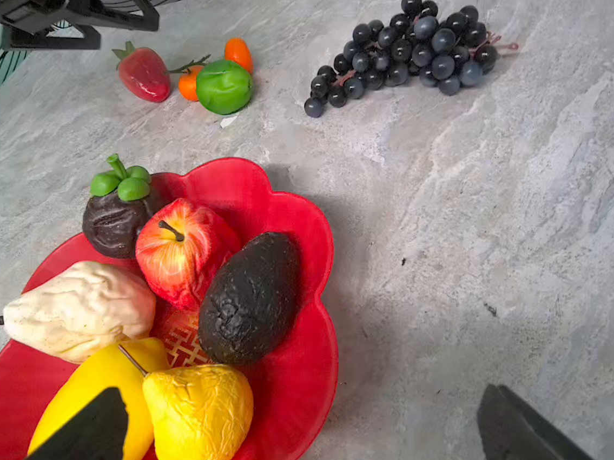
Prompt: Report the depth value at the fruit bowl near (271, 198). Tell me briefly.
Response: Roughly 263 mm from the viewpoint.

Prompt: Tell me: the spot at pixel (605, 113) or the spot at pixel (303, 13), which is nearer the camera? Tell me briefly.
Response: The spot at pixel (605, 113).

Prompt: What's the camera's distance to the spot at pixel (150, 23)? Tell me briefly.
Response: About 294 mm.

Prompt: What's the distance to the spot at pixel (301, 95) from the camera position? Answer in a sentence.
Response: It's 386 mm away.

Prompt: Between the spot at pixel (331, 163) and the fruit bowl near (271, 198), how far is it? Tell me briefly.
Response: Somewhere around 86 mm.

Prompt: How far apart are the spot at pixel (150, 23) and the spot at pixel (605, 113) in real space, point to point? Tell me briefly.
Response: 366 mm

